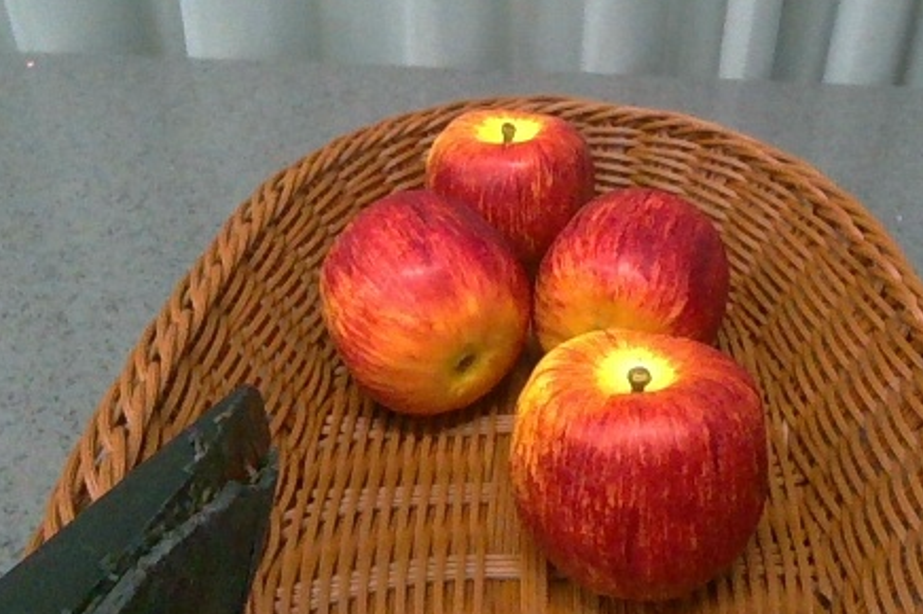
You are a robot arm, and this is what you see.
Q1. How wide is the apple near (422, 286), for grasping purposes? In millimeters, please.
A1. about 64 millimeters

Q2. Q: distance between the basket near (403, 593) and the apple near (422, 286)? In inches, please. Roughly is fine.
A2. about 3 inches

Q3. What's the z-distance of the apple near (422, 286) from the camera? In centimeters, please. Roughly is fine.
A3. about 26 centimeters

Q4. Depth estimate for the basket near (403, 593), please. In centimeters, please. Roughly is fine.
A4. about 23 centimeters

